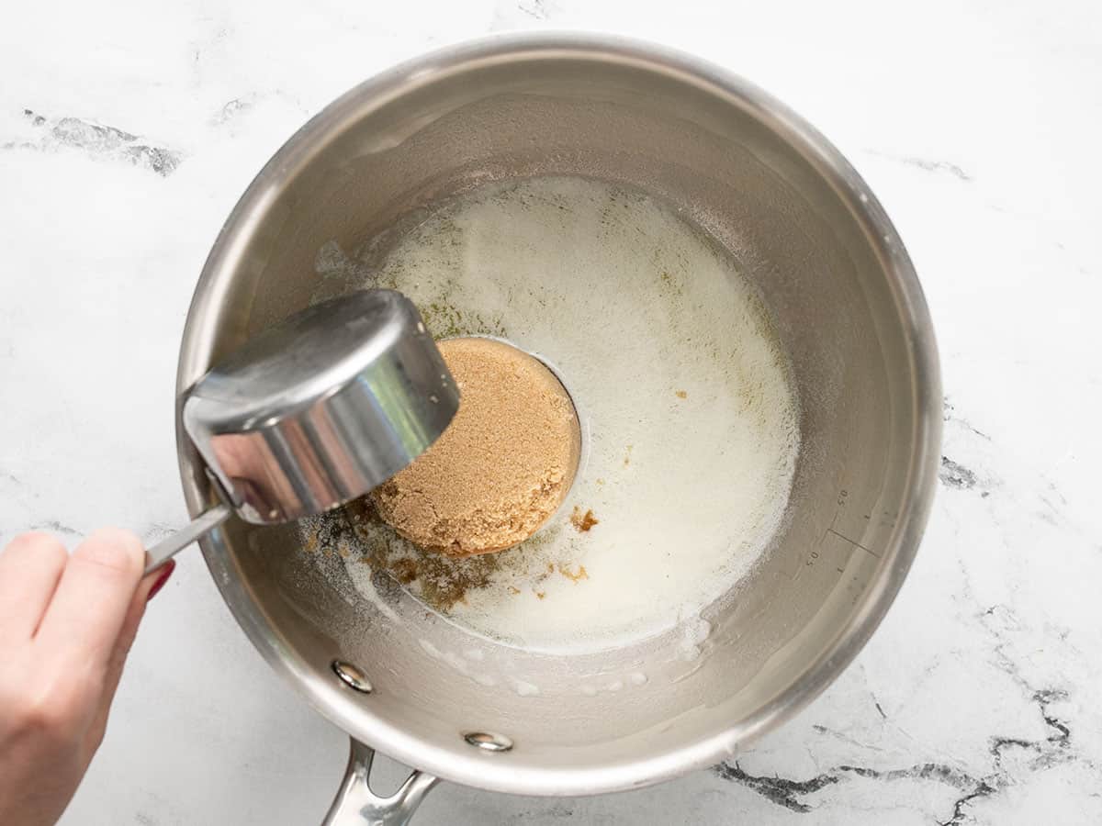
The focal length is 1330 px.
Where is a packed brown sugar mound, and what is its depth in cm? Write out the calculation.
Pixel: (489, 455)
Endpoints: (437, 552), (539, 362)
Apparent size = sqrt((539 - 437)**2 + (552 - 362)**2) = 216 px
Real size ~ 6.5 cm
Depth = focal length * real size / apparent size = 1330 * 6.5 / 216 = 40.0 cm
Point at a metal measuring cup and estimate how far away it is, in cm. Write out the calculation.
Pixel: (315, 413)
Endpoints: (148, 552), (430, 336)
Apparent size = sqrt((430 - 148)**2 + (552 - 336)**2) = 355 px
Real size ~ 9.0 cm
Depth = focal length * real size / apparent size = 1330 * 9.0 / 355 = 33.7 cm
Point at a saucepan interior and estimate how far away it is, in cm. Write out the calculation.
Pixel: (803, 295)
Endpoints: (555, 37), (637, 786)
Apparent size = sqrt((637 - 555)**2 + (786 - 37)**2) = 753 px
Real size ~ 21.1 cm
Depth = focal length * real size / apparent size = 1330 * 21.1 / 753 = 37.3 cm
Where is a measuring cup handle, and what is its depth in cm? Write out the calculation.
Pixel: (186, 535)
Endpoints: (145, 563), (230, 507)
Apparent size = sqrt((230 - 145)**2 + (563 - 507)**2) = 102 px
Real size ~ 2.4 cm
Depth = focal length * real size / apparent size = 1330 * 2.4 / 102 = 31.3 cm
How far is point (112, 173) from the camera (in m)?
0.415
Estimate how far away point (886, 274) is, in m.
0.349
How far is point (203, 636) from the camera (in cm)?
40.5
